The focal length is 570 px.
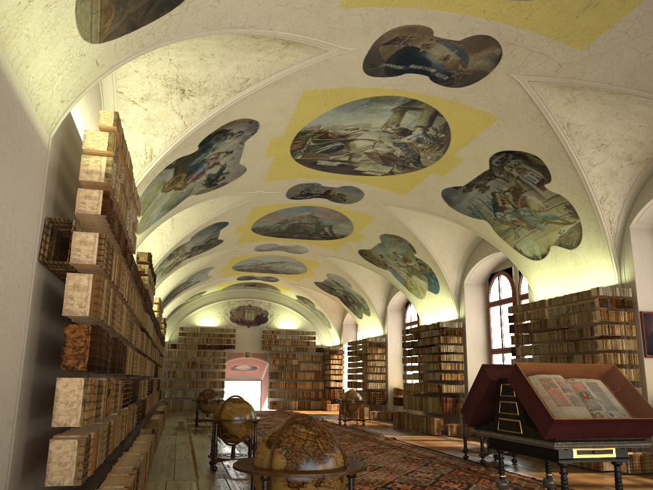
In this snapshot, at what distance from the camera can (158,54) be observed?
889 centimetres

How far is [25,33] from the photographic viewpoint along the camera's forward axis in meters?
4.53

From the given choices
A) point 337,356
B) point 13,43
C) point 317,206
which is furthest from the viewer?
point 337,356

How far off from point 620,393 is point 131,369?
8.34 meters

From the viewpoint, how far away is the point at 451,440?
17.5m

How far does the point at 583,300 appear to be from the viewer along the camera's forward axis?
13143mm

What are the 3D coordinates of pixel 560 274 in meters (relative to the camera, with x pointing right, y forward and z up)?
(6.11, 14.74, -0.46)

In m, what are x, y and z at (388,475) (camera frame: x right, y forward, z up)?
(1.18, 10.74, -4.15)

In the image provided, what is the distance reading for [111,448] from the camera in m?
8.17

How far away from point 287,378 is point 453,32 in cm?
2820

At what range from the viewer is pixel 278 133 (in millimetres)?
12662

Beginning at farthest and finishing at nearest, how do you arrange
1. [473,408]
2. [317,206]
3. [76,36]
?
[317,206] > [473,408] > [76,36]

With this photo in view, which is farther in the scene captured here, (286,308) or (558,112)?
(286,308)

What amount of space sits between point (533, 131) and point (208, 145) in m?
6.78

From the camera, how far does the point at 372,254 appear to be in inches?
902

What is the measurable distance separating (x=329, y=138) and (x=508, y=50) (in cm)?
489

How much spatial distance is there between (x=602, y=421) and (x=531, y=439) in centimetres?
72

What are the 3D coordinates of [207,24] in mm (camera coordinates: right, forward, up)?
(-1546, 7352, 3012)

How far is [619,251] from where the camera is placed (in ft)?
42.8

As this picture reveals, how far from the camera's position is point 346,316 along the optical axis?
34691mm

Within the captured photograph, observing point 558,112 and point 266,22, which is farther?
point 558,112

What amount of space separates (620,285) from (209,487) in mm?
9868

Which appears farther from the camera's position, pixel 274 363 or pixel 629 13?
pixel 274 363
